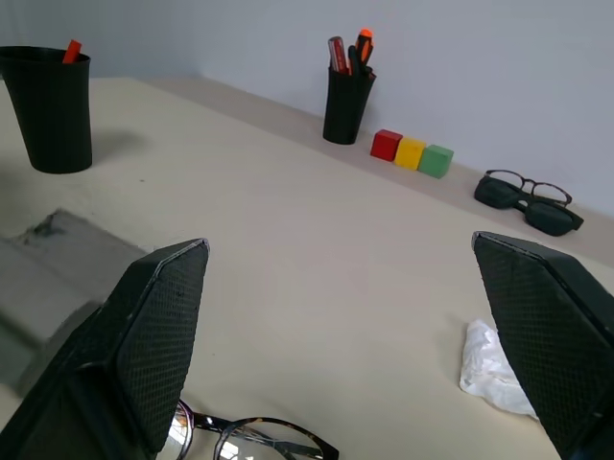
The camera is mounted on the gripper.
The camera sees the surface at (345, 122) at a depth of 64.0 centimeters.
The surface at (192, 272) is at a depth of 8.8 centimeters.
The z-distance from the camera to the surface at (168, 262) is 7.7 centimeters.
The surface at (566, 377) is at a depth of 6.7 centimeters.
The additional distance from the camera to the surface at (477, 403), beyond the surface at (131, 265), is 16.3 centimeters.
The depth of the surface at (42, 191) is 37.7 centimeters.
